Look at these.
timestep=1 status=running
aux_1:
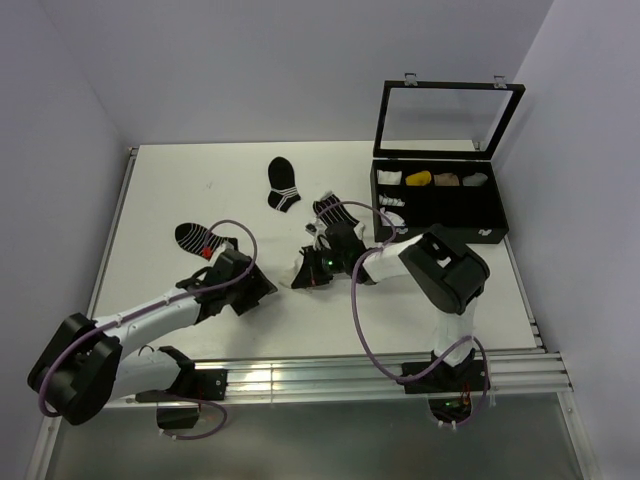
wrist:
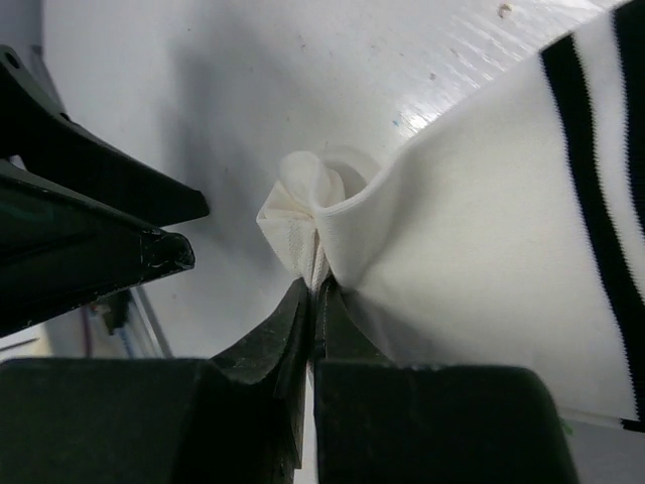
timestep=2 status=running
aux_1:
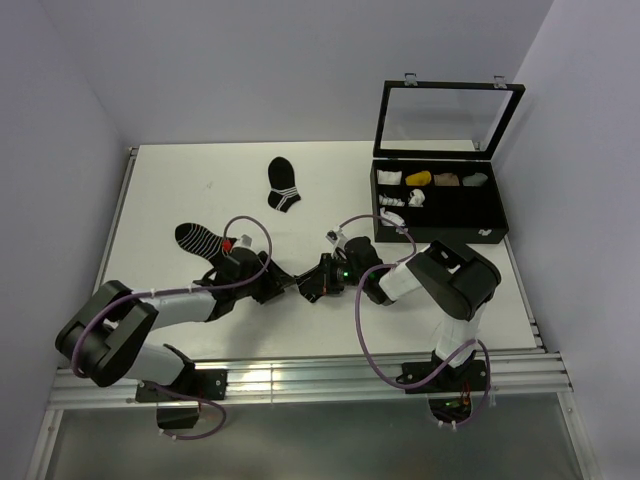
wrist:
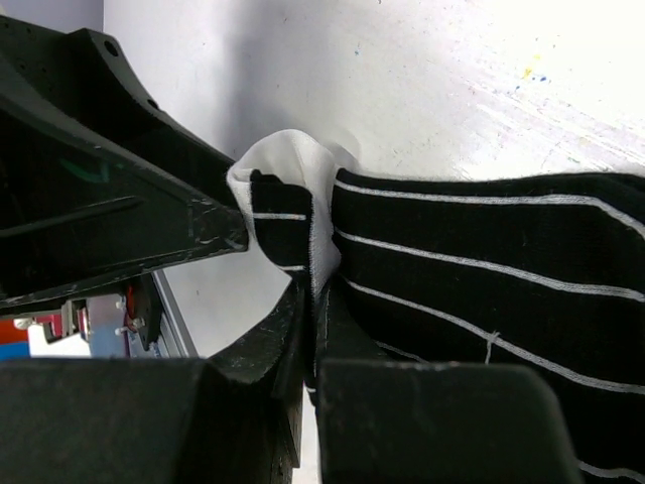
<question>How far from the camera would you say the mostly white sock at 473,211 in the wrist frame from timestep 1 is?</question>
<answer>0.102 m</answer>
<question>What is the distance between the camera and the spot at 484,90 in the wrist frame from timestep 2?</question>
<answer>0.101 m</answer>
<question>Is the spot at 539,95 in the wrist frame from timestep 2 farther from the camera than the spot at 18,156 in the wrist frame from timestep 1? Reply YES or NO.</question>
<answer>NO</answer>
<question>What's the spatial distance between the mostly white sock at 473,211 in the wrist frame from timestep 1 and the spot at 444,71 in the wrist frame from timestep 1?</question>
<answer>0.037 m</answer>
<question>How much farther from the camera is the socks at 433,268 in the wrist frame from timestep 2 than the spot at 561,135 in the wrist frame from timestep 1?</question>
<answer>0.023 m</answer>
